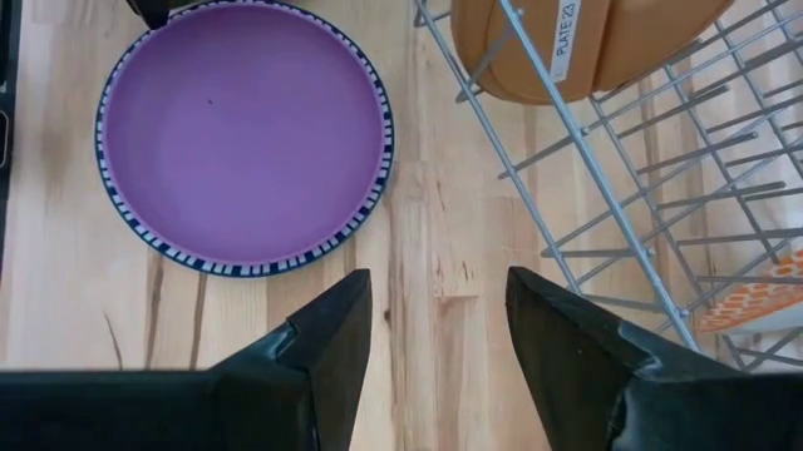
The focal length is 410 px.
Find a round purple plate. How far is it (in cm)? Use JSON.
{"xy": [244, 138], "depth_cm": 31.7}
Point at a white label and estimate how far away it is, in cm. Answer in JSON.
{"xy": [567, 44], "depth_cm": 24.6}
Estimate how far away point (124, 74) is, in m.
0.286
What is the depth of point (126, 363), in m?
0.298
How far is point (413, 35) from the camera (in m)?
0.354
